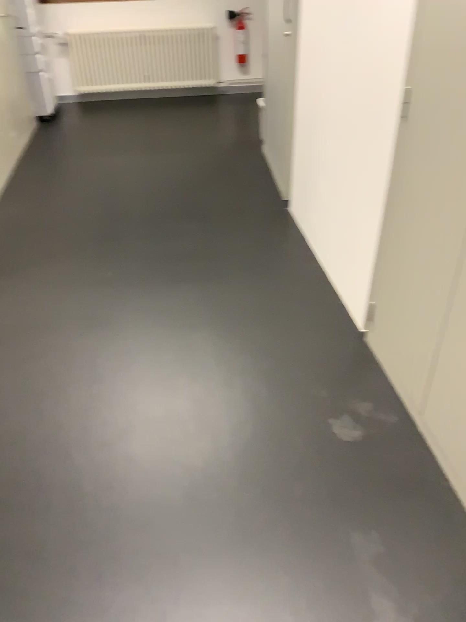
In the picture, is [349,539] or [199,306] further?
[199,306]

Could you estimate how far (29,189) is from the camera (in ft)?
12.0

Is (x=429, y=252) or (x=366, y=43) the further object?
(x=366, y=43)

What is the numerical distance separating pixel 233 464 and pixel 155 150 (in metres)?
3.21

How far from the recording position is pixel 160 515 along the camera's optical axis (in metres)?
1.52

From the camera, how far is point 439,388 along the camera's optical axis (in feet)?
5.35

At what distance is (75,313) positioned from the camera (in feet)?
7.82

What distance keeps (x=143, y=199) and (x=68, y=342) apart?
152 centimetres

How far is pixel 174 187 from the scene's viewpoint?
3.61 m

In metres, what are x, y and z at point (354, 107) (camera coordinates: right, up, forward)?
(0.52, 0.83, 2.19)

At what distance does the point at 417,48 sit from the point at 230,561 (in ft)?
5.36

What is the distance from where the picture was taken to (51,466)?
1.67 metres

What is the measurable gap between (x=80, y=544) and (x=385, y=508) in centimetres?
88

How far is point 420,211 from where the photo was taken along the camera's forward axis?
1.67 m

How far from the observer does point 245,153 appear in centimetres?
414

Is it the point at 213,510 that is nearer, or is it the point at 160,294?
the point at 213,510

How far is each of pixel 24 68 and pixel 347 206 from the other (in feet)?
10.5

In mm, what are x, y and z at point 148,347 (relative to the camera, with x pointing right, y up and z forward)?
(-350, -180, 2168)

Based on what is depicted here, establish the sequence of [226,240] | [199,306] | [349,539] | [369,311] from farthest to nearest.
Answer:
[226,240] > [199,306] > [369,311] > [349,539]

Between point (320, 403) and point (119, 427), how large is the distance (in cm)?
72

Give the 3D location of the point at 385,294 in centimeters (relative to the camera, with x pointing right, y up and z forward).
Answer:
(60, 4, 202)

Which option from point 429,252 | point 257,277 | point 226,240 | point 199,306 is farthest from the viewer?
point 226,240

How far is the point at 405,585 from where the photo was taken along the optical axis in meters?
1.34
